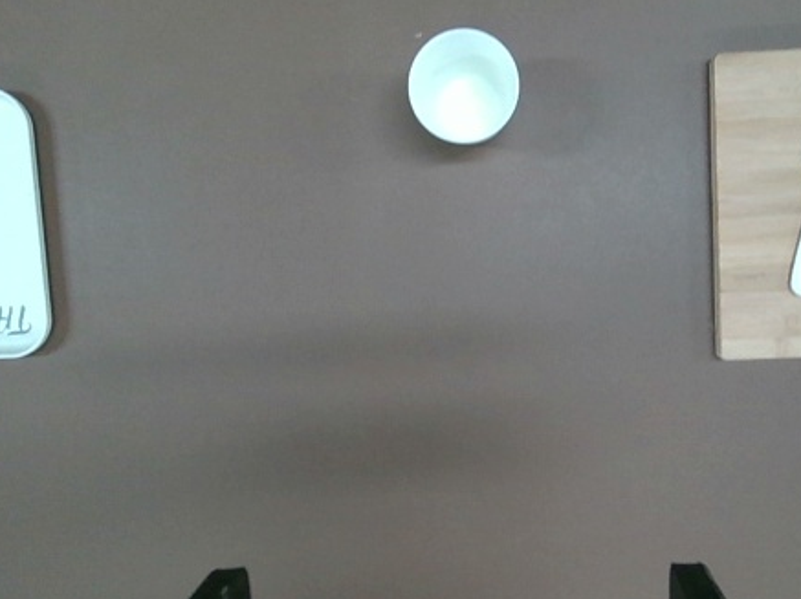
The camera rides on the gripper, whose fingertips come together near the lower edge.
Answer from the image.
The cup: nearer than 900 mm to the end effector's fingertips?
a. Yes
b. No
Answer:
a
